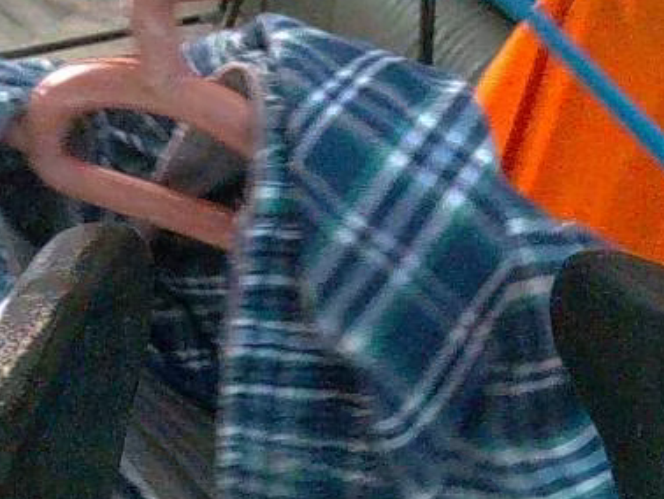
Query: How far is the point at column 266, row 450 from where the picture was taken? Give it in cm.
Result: 11.6 cm.
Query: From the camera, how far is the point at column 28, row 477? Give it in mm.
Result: 63 mm.
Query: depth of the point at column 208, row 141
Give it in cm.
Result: 12.2 cm.
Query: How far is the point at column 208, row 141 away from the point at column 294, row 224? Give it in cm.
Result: 2.5 cm.
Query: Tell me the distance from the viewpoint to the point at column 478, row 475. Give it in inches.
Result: 4.5 in.
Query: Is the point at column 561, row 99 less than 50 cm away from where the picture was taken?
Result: Yes.
